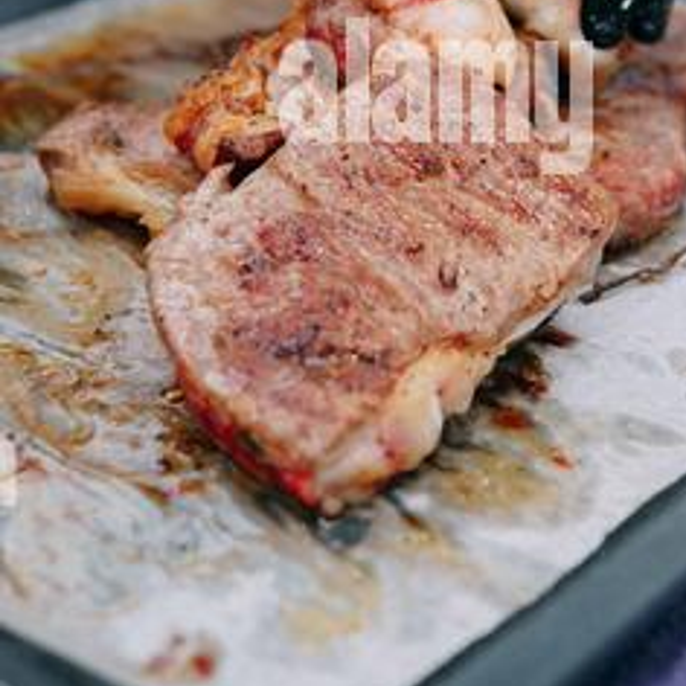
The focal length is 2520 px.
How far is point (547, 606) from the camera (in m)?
0.633
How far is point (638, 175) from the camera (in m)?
0.811
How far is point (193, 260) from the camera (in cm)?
70.4
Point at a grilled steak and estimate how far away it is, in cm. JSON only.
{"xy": [364, 297], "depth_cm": 69.1}
